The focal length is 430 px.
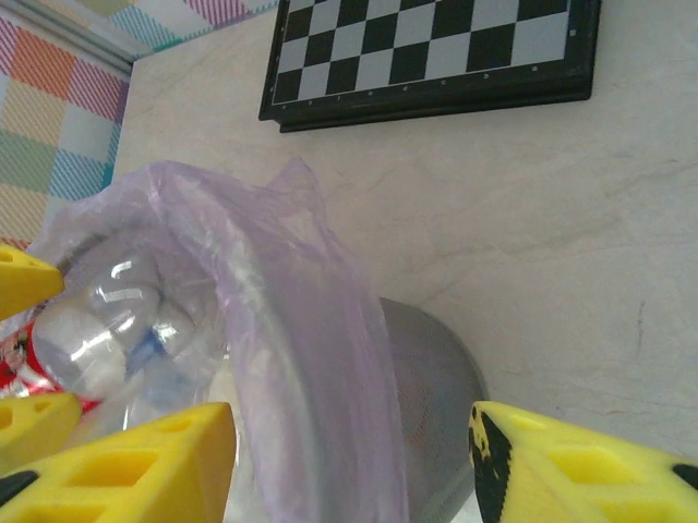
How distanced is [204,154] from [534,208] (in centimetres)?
47.7

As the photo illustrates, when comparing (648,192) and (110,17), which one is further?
(110,17)

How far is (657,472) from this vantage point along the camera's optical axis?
0.200 ft

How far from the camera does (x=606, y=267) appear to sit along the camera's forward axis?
339 millimetres

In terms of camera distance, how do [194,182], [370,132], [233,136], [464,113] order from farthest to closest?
[233,136] → [370,132] → [464,113] → [194,182]

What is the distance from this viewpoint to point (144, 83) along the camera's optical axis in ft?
2.54

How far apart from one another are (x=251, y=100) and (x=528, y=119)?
0.38m

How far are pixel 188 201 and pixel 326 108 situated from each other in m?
0.34

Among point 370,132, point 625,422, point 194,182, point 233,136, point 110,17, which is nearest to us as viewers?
point 194,182

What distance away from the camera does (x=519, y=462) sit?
0.07 m

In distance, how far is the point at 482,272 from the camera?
392 mm

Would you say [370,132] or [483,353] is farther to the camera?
[370,132]

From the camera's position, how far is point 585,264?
347 millimetres

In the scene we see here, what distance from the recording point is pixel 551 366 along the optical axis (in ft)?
1.15

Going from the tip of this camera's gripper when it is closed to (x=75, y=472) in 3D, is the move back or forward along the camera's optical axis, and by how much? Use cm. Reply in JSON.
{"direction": "back", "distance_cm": 2.9}

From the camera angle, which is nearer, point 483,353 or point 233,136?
point 483,353

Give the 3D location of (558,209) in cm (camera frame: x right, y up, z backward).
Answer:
(18.4, 4.6, -36.4)

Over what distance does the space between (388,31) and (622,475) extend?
0.46 metres

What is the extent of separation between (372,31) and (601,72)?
0.23 meters

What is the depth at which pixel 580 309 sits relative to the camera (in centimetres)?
34.4

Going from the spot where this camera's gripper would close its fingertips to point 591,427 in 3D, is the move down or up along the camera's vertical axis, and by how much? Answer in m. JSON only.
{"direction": "down", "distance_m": 0.092}

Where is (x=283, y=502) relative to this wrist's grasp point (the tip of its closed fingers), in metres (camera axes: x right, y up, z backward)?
(-0.017, -0.026, -0.016)

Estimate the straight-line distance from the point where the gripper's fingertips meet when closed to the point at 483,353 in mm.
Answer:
316

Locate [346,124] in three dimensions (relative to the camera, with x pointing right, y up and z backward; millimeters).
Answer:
(3, 161, -499)

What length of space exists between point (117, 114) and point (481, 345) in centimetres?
82.6

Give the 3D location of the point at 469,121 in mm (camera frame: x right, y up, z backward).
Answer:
(124, 140, -420)

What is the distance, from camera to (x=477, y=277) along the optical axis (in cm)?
39.4
